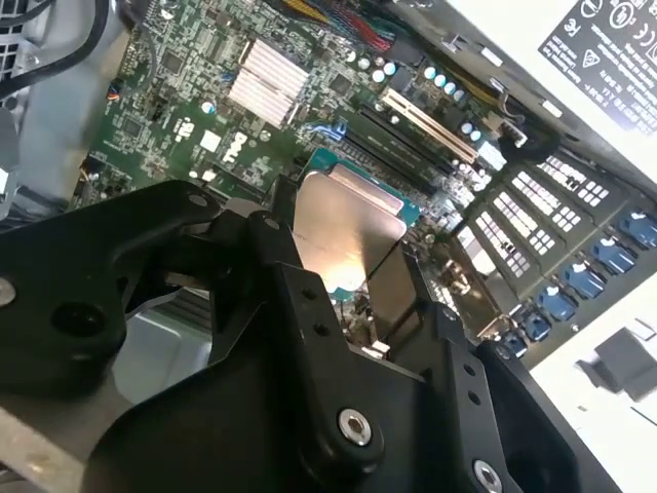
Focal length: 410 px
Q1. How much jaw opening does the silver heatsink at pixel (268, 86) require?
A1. Approximately 1.6 in.

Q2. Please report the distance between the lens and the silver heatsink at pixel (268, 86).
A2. It's 11.2 in away.

